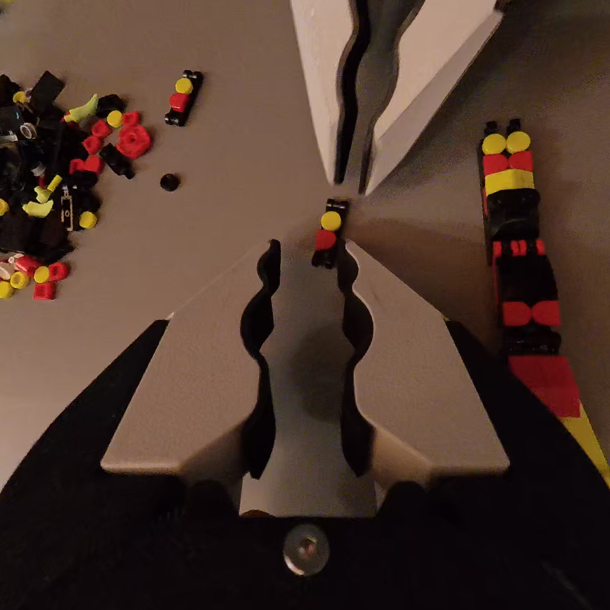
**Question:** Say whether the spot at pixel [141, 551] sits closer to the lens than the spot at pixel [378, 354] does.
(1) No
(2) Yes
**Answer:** 2

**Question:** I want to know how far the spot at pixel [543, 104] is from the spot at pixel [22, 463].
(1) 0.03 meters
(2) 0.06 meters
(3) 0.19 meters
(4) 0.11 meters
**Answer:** 3

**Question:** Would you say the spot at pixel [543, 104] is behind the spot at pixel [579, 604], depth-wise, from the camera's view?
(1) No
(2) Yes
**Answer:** 2

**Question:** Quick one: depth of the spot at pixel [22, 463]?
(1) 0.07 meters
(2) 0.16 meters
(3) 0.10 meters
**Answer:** 1

